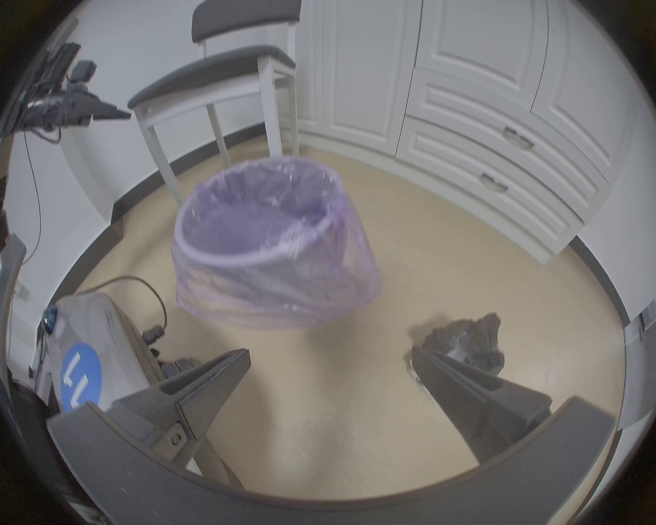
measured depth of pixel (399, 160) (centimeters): 66.7
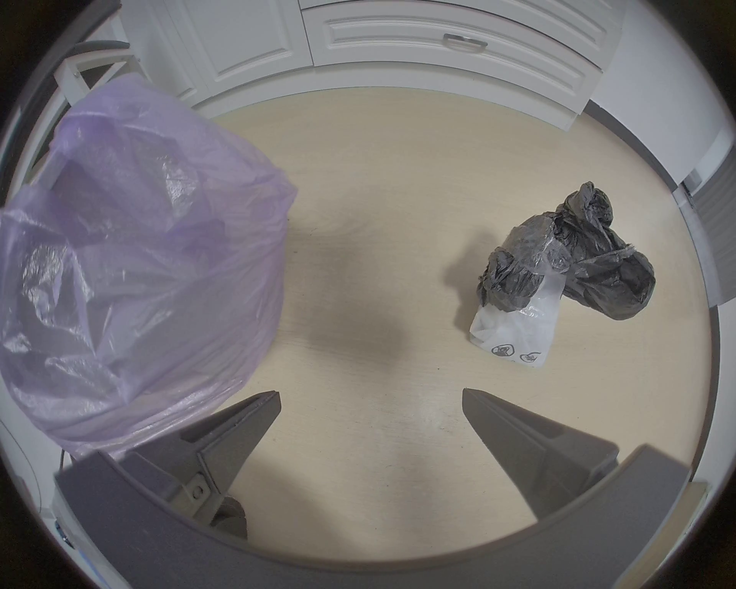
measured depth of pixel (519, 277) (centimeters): 13.4
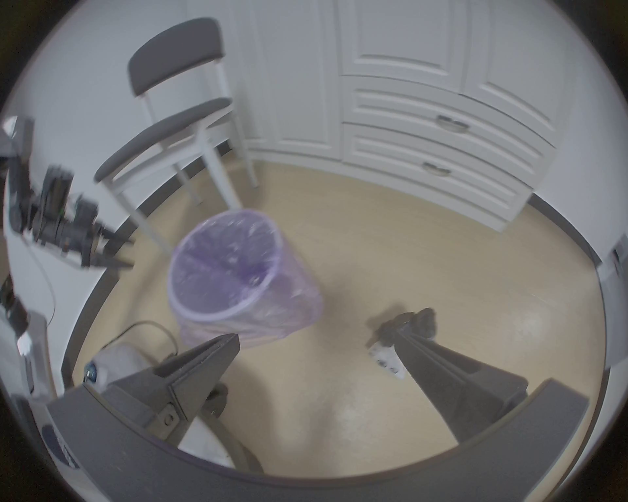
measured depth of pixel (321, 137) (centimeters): 67.2
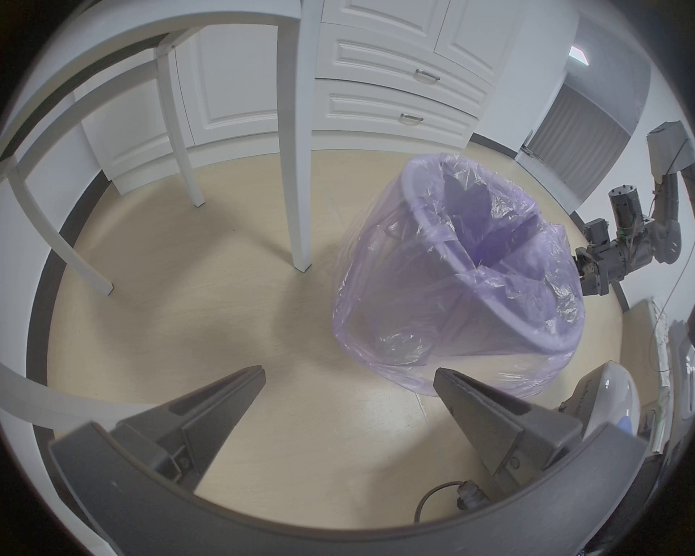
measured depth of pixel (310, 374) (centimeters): 26.6
